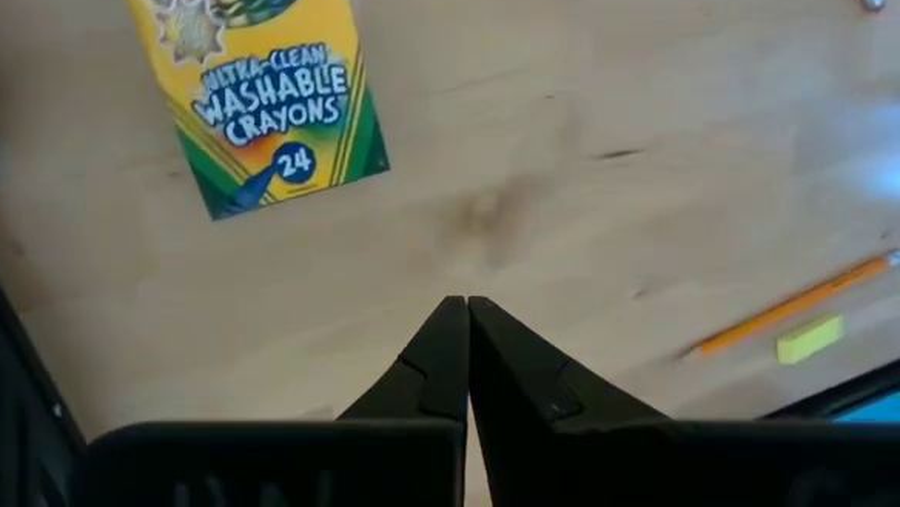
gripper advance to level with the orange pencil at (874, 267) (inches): 9
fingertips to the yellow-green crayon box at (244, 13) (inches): 5
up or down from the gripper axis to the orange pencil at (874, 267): down
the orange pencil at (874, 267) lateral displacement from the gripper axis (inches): 12 to the right
